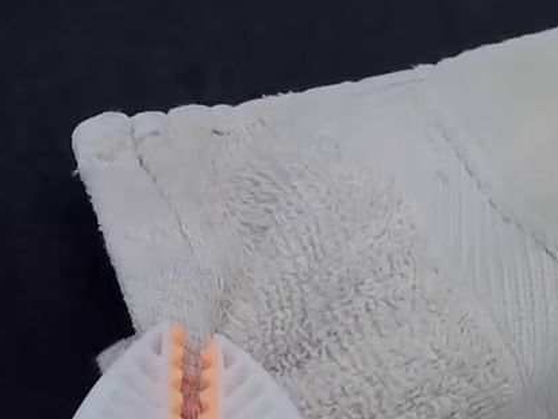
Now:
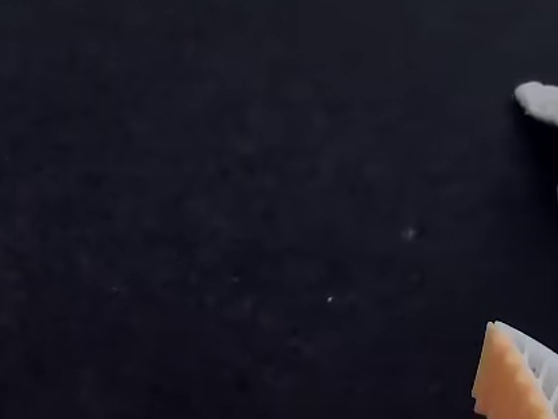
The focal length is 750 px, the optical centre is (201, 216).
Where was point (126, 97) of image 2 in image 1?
out of view
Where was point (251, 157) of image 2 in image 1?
hidden
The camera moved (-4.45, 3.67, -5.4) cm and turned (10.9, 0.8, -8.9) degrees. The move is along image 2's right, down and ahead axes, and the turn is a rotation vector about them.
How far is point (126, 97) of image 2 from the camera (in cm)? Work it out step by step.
Match in image 1: out of view, so can't triangulate
Depth by eye ≈ 23.5 cm
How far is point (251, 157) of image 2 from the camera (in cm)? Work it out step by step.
Match in image 1: hidden, so can't triangulate
Depth by eye ≈ 22.8 cm
